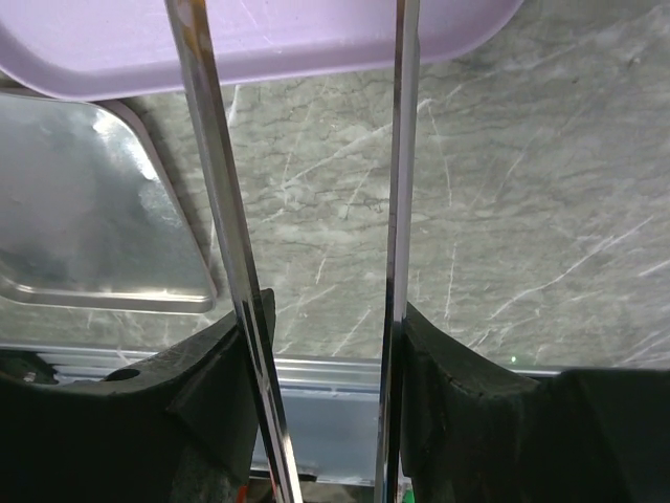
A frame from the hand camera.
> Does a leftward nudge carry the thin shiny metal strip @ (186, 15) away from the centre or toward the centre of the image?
Away from the centre.
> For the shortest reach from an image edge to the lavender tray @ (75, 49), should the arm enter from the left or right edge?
Left.
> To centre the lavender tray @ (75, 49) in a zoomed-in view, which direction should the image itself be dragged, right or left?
Right.
